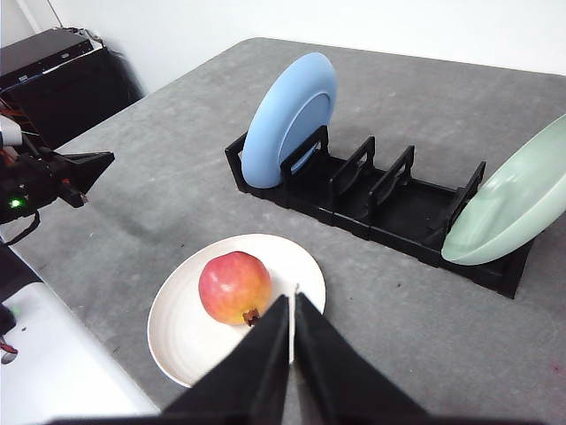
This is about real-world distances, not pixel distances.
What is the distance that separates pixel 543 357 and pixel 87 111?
1714mm

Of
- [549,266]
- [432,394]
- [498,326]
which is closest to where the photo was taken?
[432,394]

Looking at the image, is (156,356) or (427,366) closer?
(427,366)

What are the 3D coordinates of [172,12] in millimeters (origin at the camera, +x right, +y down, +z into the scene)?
(-367, -613, 1243)

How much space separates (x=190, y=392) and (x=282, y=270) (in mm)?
418

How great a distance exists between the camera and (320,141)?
59.6cm

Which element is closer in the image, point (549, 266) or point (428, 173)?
point (549, 266)

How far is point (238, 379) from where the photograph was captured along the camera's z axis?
7.7 centimetres

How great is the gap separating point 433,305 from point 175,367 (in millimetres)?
278

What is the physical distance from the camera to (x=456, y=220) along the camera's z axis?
1.525 feet

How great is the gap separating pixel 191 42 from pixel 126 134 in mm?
583

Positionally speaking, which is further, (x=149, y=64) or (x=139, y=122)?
(x=149, y=64)

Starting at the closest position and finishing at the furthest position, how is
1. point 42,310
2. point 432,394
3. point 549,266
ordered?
point 432,394
point 549,266
point 42,310

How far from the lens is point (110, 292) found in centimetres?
52.3

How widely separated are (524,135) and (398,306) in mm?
353

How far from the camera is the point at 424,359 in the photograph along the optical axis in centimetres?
38.6

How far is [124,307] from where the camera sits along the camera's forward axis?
50.2cm

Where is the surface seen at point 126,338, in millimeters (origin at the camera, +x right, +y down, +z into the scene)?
(-190, 148, 467)

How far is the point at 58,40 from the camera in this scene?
1.548m

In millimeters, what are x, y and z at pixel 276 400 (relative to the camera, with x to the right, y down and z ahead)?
(-3, 41, 87)

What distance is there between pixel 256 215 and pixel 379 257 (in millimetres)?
189

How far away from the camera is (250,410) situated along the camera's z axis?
0.219 feet

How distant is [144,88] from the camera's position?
65.96 inches
